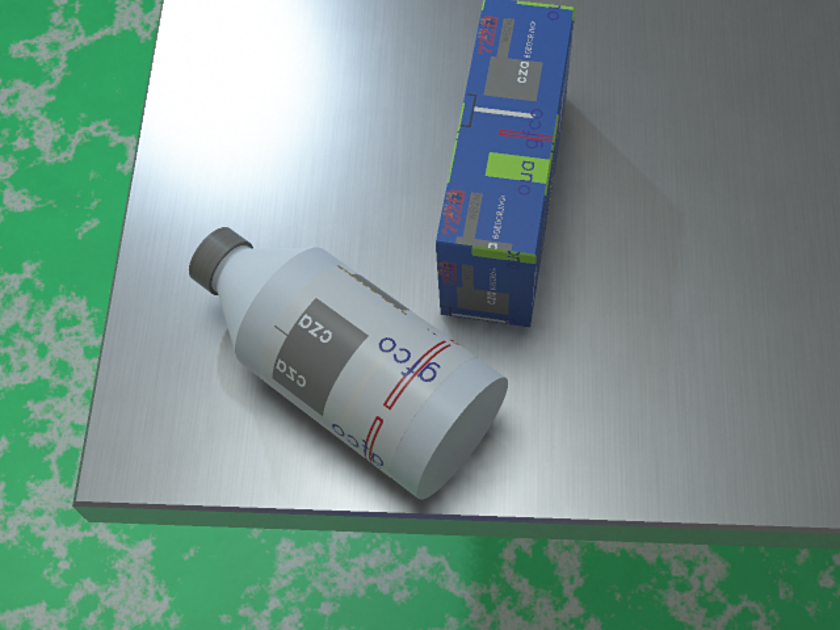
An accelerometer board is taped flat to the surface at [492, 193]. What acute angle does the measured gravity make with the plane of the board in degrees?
90
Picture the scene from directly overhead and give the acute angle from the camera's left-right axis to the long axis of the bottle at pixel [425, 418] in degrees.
39
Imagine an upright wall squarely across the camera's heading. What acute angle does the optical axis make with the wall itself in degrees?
26
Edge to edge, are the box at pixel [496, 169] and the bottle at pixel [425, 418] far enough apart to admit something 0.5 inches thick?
yes
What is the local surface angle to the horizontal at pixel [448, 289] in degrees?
90
